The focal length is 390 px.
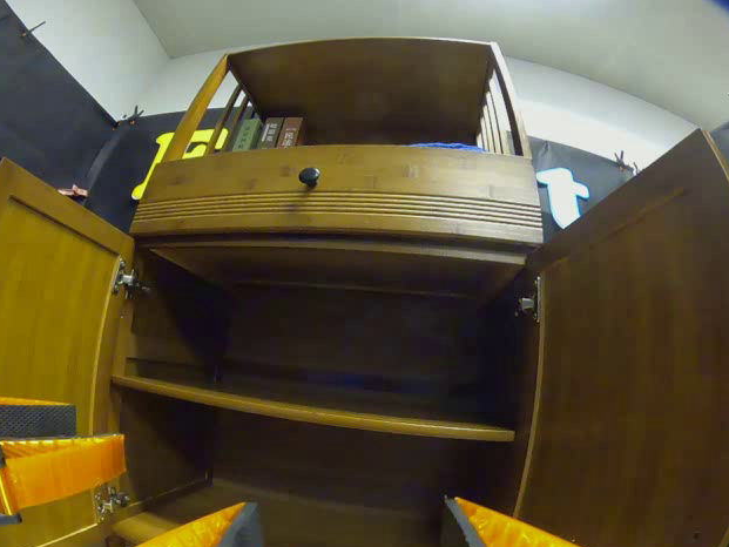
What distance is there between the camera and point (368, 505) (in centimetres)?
72.1

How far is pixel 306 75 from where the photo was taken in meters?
0.880

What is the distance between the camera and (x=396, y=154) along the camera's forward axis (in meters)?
0.520

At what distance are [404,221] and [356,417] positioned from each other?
281 mm

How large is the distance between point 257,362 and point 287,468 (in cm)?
30.8

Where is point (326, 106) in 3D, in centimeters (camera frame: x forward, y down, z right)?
(100.3, -55.9, -10.0)

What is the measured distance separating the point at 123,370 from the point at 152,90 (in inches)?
73.29

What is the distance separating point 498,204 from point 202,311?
650 millimetres

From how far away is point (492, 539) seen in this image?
88 mm

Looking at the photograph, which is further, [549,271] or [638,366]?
[549,271]

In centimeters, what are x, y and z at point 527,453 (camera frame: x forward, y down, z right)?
(33.4, 21.0, 18.0)

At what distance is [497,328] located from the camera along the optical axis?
0.617 m

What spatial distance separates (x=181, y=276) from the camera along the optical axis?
2.289 feet

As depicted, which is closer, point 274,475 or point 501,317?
point 501,317

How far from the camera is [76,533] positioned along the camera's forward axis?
0.299 metres

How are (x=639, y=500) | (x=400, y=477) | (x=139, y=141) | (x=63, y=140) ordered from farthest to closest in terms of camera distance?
(x=139, y=141) → (x=63, y=140) → (x=400, y=477) → (x=639, y=500)

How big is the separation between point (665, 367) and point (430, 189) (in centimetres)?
37.5

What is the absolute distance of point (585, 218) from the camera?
31.7 centimetres

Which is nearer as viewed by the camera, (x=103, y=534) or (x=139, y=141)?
(x=103, y=534)

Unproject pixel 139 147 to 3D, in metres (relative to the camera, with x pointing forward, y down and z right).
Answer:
(1.279, -0.633, -0.896)

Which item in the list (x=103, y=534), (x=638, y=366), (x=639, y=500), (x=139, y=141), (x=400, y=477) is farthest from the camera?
(x=139, y=141)

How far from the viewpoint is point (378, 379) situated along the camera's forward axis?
82.2 centimetres

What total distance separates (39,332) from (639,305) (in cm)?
60.5
